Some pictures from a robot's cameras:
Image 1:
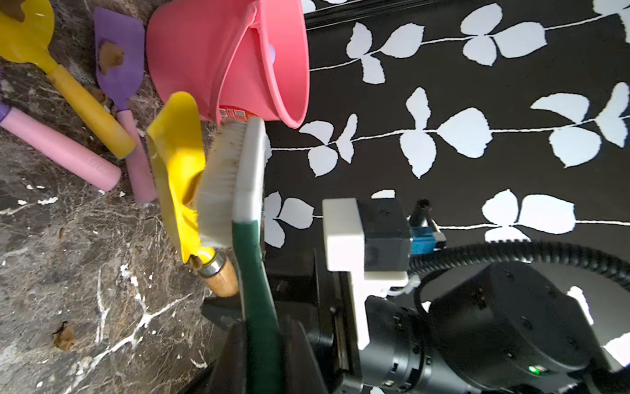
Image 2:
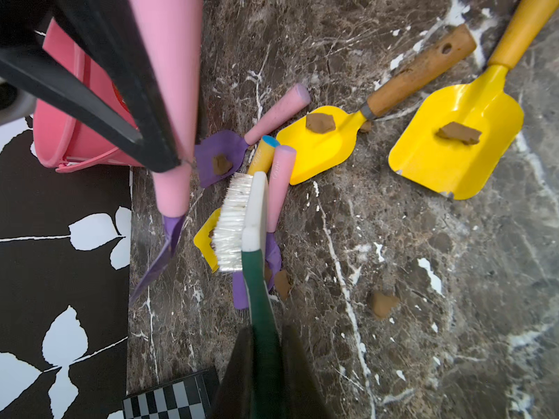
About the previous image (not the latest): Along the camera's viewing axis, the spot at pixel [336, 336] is 22 centimetres out.
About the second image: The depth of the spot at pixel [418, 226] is 23 centimetres.
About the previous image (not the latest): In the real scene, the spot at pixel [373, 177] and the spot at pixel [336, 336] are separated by 62 centimetres, point to point.
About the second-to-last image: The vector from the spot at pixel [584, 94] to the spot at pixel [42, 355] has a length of 97 centimetres.
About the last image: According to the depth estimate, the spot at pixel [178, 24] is 7 centimetres from the camera.
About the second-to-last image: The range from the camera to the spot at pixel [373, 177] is 81 centimetres.
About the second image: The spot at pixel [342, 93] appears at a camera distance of 27 centimetres.
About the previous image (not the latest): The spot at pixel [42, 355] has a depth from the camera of 24 centimetres.
